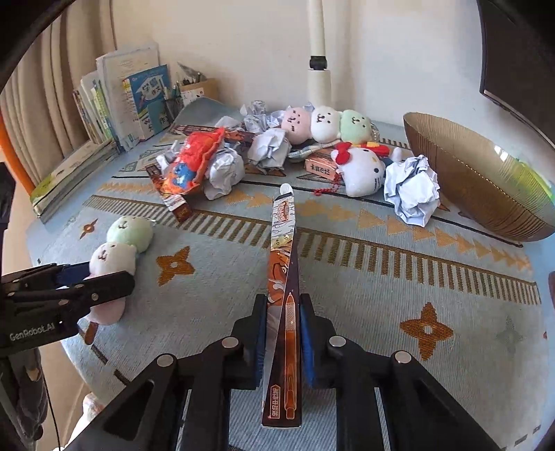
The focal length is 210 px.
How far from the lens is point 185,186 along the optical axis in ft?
0.625

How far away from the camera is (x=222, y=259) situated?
0.165 m

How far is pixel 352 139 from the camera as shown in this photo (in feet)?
0.715

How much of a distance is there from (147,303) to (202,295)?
0.048 metres

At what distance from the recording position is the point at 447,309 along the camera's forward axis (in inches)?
4.58

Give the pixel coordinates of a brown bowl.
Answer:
(486,187)

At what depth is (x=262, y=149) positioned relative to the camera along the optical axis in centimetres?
21.3

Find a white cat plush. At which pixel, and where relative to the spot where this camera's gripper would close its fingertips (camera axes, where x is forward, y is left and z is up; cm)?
(360, 170), offset (5.4, -7.6, 10.8)

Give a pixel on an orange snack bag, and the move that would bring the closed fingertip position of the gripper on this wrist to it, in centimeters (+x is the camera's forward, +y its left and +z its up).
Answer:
(191, 163), offset (5.9, 8.9, 11.9)

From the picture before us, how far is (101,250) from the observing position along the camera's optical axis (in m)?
0.136

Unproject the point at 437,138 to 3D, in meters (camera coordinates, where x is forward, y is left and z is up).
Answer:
(0.247, -0.258, 0.177)

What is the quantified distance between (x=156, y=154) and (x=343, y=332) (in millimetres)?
443

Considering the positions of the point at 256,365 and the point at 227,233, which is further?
the point at 227,233

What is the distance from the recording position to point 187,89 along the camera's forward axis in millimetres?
376

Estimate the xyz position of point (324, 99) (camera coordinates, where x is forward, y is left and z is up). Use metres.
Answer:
(0.334, -0.085, 0.283)

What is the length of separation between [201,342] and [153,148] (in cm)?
46.0

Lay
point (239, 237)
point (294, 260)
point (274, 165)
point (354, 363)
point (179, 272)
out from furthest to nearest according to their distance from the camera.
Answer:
point (274, 165) → point (239, 237) → point (179, 272) → point (294, 260) → point (354, 363)

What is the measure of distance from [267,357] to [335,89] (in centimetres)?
49.7

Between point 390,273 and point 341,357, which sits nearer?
point 341,357

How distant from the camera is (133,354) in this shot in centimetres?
11.2
